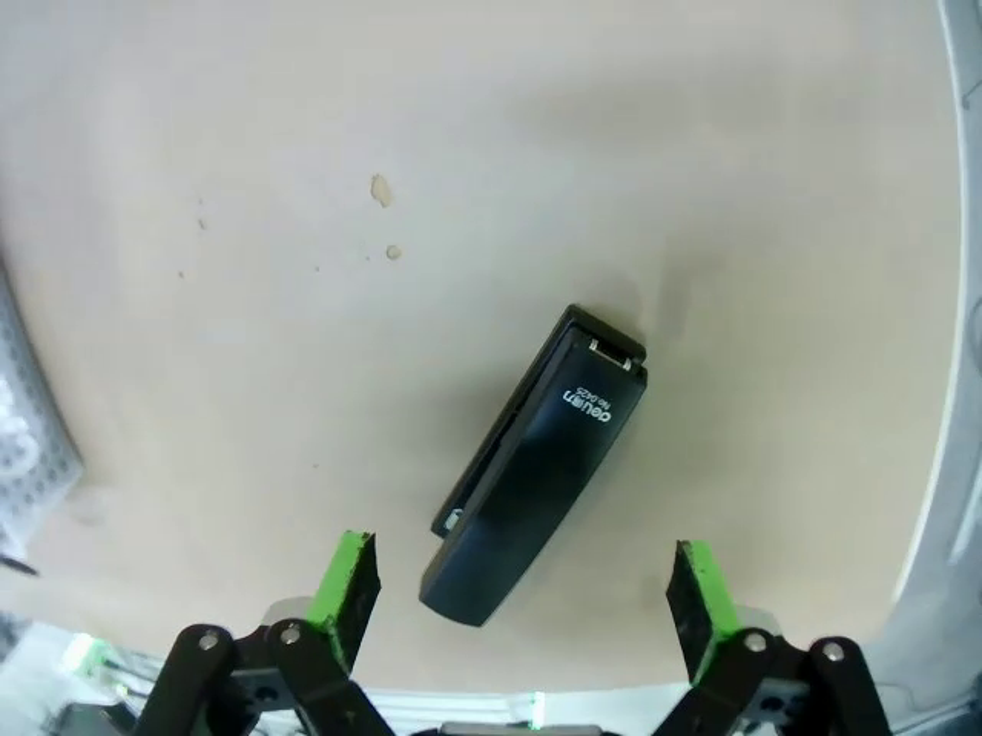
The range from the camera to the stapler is 0.172m.
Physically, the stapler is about 0.121m in length.
